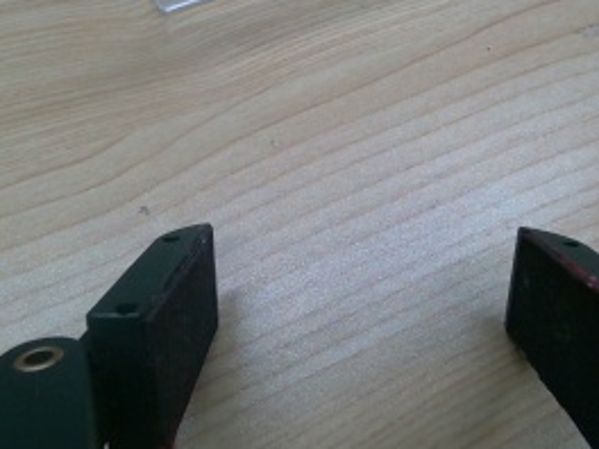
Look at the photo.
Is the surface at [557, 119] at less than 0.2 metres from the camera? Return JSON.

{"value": true}

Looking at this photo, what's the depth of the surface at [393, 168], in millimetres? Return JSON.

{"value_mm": 126}

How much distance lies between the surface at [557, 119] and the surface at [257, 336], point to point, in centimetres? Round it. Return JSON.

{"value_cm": 10}

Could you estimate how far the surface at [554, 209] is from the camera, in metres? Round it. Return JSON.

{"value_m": 0.12}

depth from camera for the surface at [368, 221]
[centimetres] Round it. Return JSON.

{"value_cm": 12}

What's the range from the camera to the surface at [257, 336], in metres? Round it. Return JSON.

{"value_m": 0.11}

